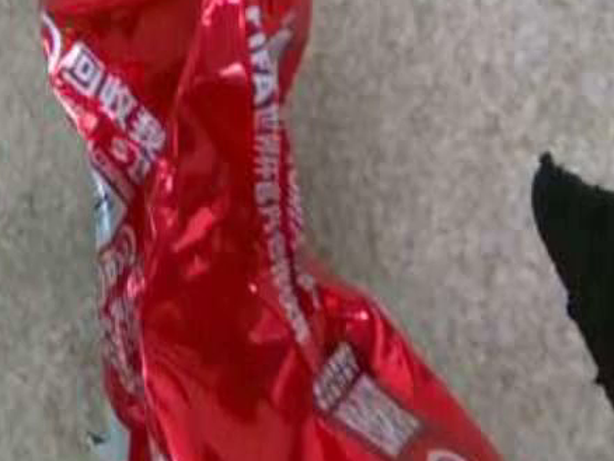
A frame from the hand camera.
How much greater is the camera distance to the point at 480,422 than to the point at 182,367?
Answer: 5.4 cm
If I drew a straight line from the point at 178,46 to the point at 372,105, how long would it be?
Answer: 7.1 cm
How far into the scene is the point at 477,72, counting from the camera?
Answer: 16.4 cm
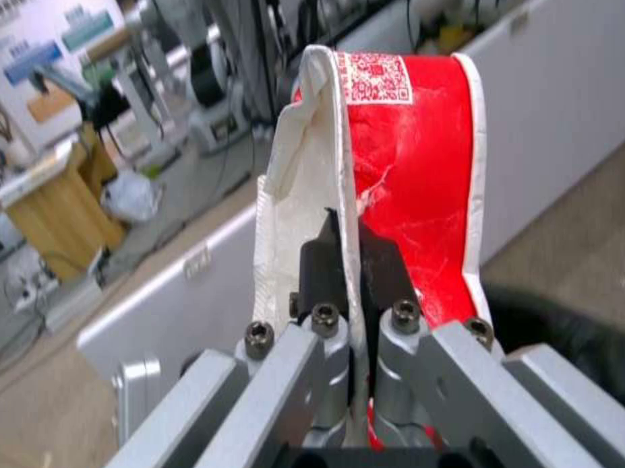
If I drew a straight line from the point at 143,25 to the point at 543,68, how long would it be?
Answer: 243.8 cm
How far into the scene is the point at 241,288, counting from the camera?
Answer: 58.8 cm
